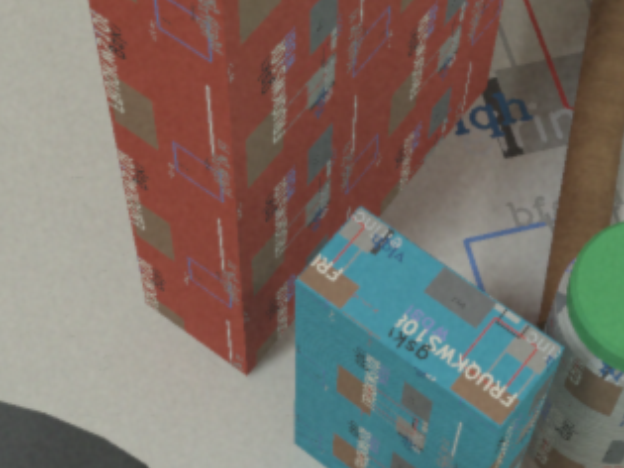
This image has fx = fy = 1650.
Input: Between the spot at pixel (454, 100) and the spot at pixel (418, 22), what's closest to the camera? Answer in a sentence.
Output: The nearer one is the spot at pixel (418, 22).
Input: What's the distance from my viewpoint to the spot at pixel (575, 137)? Answer in a sentence.
Output: It's about 0.781 m away.
Input: Depth of the spot at pixel (375, 395) from the viewer? Tell me briefly.
Output: Looks like 0.616 m.
Input: What is the distance between the camera and the spot at pixel (102, 217)? Answer in a sentence.
Output: The camera is 0.785 m from the spot at pixel (102, 217).
Input: Does the gap between the lens and the spot at pixel (407, 112) exceed 0.29 m? True or false?
Output: true
Input: how far away is the spot at pixel (565, 213) from the camera in this shot
Tell me briefly.
Output: Roughly 0.762 m from the viewpoint.
